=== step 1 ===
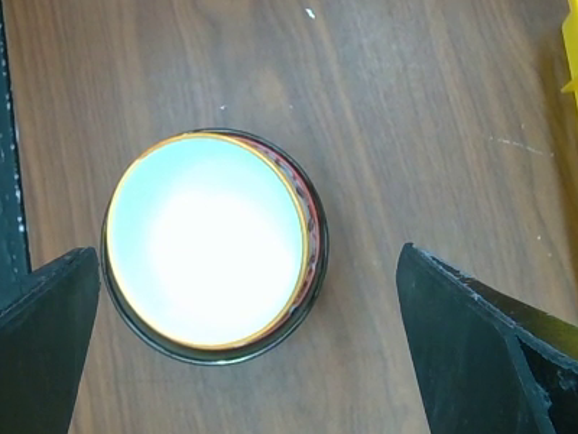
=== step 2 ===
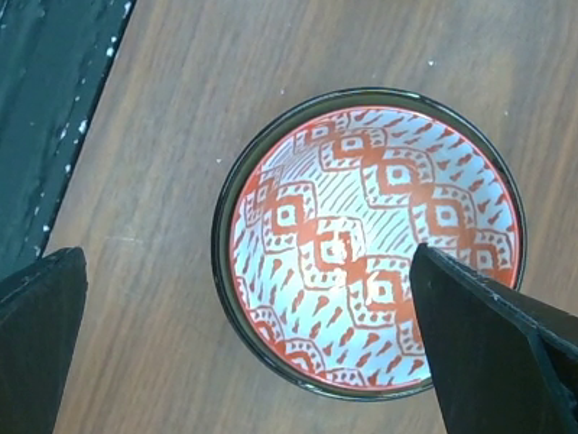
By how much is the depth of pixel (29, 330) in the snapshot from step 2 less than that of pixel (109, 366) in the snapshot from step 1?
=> 10.6in
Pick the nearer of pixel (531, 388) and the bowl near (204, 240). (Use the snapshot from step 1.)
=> pixel (531, 388)
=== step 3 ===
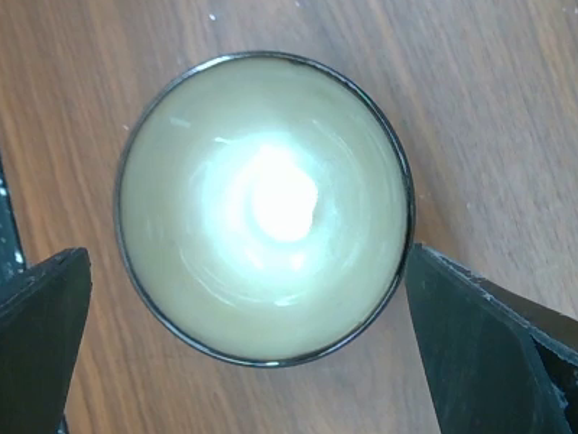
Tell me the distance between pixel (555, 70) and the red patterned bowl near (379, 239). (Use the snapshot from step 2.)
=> 5.1in
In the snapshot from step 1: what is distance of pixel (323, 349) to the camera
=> 14.4in
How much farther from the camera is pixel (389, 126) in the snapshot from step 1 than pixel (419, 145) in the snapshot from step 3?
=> 3.7in
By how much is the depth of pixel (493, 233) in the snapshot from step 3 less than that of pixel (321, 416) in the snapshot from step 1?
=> 3.4in
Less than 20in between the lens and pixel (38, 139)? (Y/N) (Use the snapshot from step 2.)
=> Y
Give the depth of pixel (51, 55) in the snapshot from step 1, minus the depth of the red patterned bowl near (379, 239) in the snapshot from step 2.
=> 4.8in
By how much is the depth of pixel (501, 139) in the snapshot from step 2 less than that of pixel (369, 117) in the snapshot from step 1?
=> 3.0in
